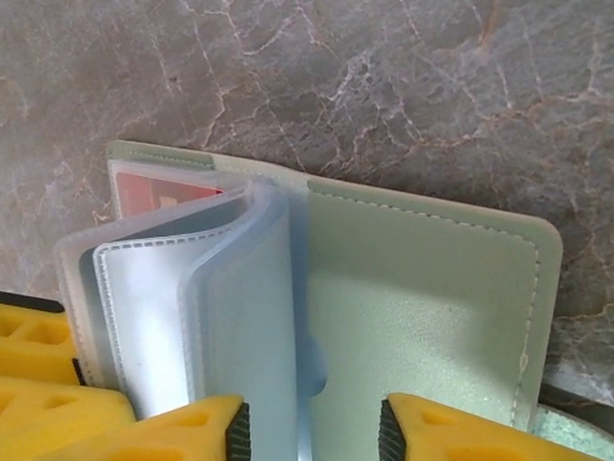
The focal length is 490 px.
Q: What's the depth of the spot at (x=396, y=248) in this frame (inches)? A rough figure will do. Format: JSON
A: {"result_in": 4}
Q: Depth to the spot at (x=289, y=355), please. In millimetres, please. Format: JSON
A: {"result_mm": 131}
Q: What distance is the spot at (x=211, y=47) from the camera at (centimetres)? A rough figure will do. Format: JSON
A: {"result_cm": 14}
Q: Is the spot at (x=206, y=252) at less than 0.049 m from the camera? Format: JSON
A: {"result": false}
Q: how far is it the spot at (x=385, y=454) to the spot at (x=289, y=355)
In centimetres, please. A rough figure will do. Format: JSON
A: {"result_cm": 5}
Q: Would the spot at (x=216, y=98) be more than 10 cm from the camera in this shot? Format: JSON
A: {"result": true}
